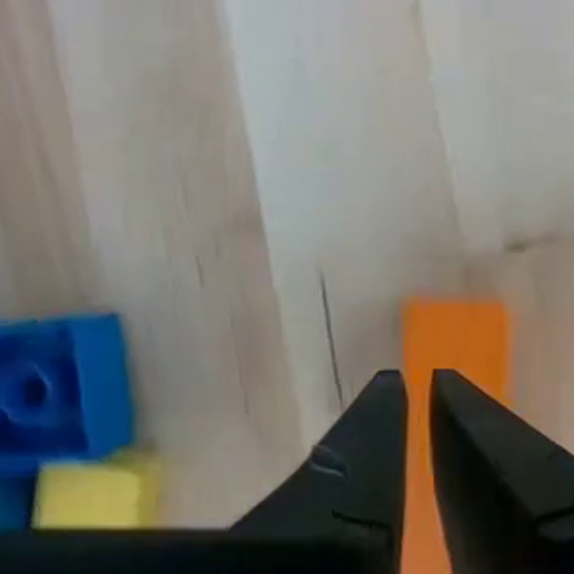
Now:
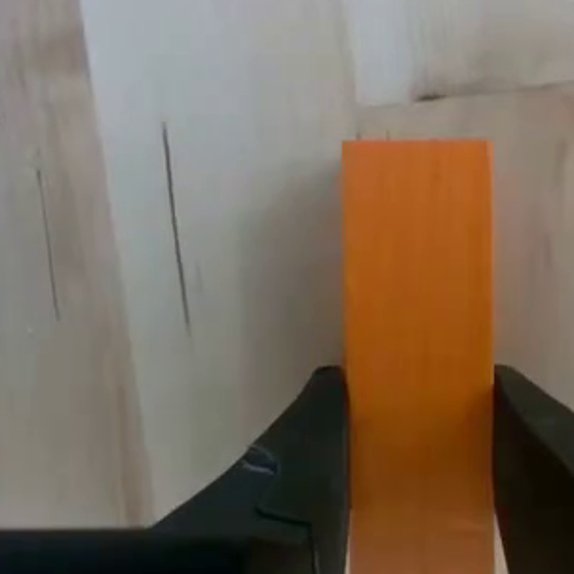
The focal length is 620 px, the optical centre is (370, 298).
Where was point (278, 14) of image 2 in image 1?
[403, 192]
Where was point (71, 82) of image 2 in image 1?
[253, 247]
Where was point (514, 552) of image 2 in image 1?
on the gripper
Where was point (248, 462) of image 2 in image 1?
on the gripper
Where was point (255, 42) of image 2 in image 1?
[387, 213]
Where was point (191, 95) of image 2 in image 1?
[341, 253]
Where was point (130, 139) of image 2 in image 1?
[297, 287]
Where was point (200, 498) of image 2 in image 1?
on the gripper
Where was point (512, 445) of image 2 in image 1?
on the gripper
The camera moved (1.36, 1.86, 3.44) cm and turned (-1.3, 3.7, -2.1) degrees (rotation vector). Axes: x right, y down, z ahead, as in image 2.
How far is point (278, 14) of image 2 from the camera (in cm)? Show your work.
In image 1: (403, 192)
Lens distortion: small
Corrected for the turn = (403, 192) rotated by (1.3, -3.7, 2.1) degrees = (367, 178)
Shift in y = 178 - 14 = 164 px
Pixels from centre = 178 - 298 = -120 px
Depth = (focal length * move down - pixels from centre * move ahead) / shift = (620 * 1.86 - (-120) * 3.44) / 164 = (1153.2 - (-412.8)) / 164 = 1566 / 164 = 9.5 cm
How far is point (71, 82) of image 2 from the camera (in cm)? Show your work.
In image 1: (253, 247)
Lens distortion: small
Corrected for the turn = (253, 247) rotated by (1.3, -3.7, 2.1) degrees = (213, 227)
Shift in y = 227 - 82 = 145 px
Pixels from centre = 227 - 298 = -71 px
Depth = (focal length * move down - pixels from centre * move ahead) / shift = (620 * 1.86 - (-71) * 3.44) / 145 = (1153.2 - (-244.24)) / 145 = 1397.44 / 145 = 9.6 cm
